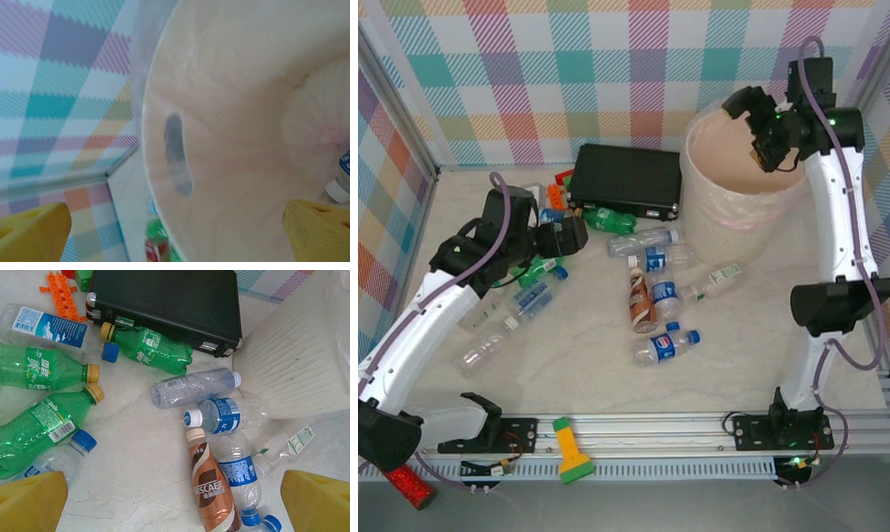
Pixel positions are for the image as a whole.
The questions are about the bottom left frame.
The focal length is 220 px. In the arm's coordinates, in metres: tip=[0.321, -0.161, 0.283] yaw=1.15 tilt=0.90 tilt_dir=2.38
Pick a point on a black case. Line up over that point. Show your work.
Black case: at (164, 297)
Where the gripper would land: (103, 485)
Error right in the image ≈ 0.062 m
Error up in the image ≈ 0.316 m
Image right, in the arm's axes = (cos(yaw), sin(yaw)) = (cos(1.15), sin(1.15)) = (0.408, 0.913)
Image up, in the arm's axes = (-sin(yaw), cos(yaw)) = (-0.913, 0.408)
Move = error right · image right + error up · image up = 0.062 · (0.408, 0.913) + 0.316 · (-0.913, 0.408) = (-0.263, 0.186) m
Goal = tip + move = (0.321, -0.161) + (-0.263, 0.186) = (0.058, 0.025) m
Distance to move = √((-0.263)² + 0.186²) = 0.322 m
Lined up before moving (within 0.02 m)? 0.322 ≥ 0.02, so no
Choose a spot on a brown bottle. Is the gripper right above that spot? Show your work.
Brown bottle: at (212, 491)
Where the gripper would land: (103, 485)
Error right in the image ≈ 0.152 m
Error up in the image ≈ -0.010 m
Image right, in the arm's axes = (cos(yaw), sin(yaw)) = (cos(1.15), sin(1.15)) = (0.408, 0.913)
Image up, in the arm's axes = (-sin(yaw), cos(yaw)) = (-0.913, 0.408)
Move = error right · image right + error up · image up = 0.152 · (0.408, 0.913) + (-0.010) · (-0.913, 0.408) = (0.071, 0.135) m
Goal = tip + move = (0.321, -0.161) + (0.071, 0.135) = (0.392, -0.026) m
Distance to move = √(0.071² + 0.135²) = 0.153 m
Lined up (within 0.02 m)? 0.153 ≥ 0.02, so no
